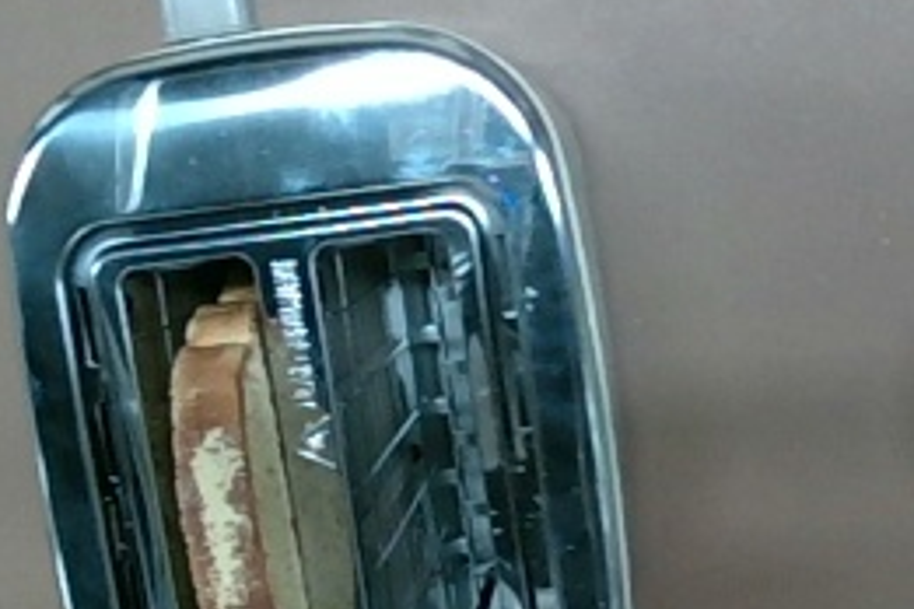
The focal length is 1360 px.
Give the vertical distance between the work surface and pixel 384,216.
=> Roughly 18 cm.
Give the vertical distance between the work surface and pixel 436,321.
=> Roughly 17 cm.
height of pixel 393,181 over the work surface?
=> Roughly 18 cm.
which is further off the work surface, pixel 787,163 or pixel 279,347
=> Pixel 279,347.
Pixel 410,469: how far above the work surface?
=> Roughly 16 cm.
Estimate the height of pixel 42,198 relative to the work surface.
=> Roughly 18 cm.
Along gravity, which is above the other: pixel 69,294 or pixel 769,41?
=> Pixel 69,294.
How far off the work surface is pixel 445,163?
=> Roughly 18 cm.
